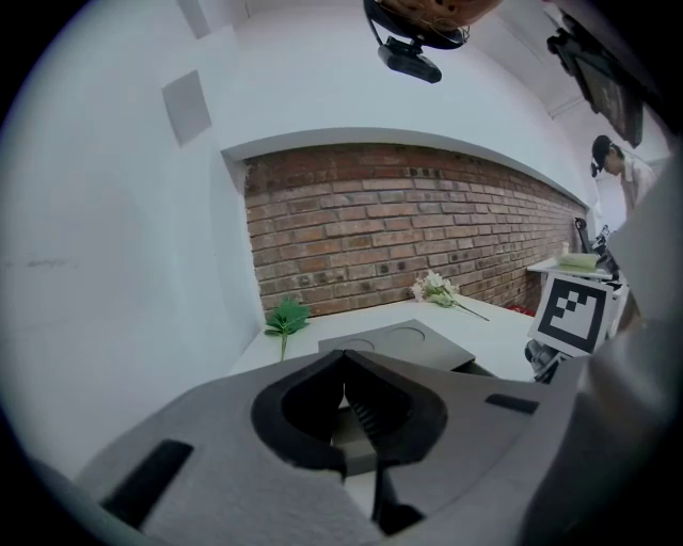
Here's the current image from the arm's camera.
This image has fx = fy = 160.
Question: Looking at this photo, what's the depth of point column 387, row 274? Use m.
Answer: 0.652 m

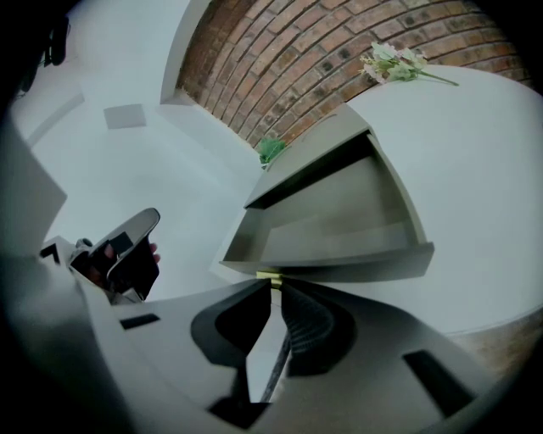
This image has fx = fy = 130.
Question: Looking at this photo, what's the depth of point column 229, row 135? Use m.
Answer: 0.591 m

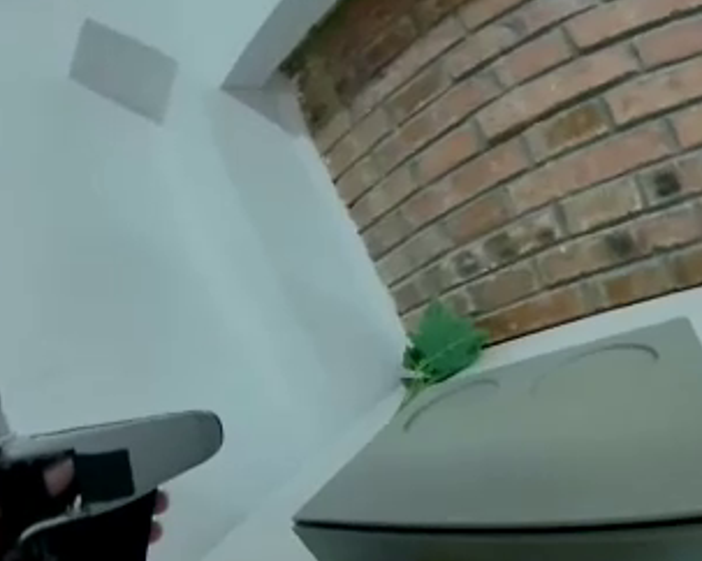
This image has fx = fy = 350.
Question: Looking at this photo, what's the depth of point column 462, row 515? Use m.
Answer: 0.113 m

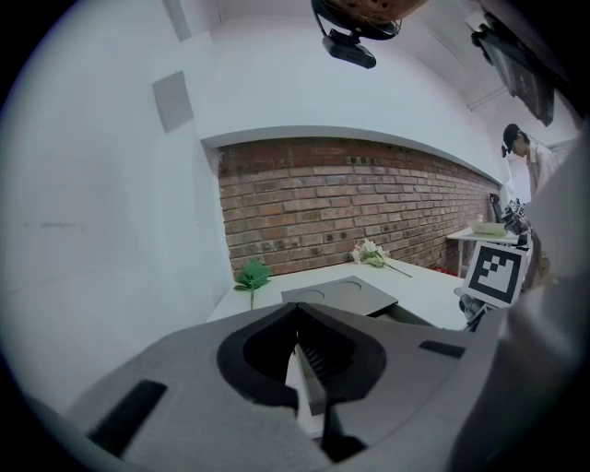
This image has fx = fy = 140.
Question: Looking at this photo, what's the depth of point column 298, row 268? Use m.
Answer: 0.689 m

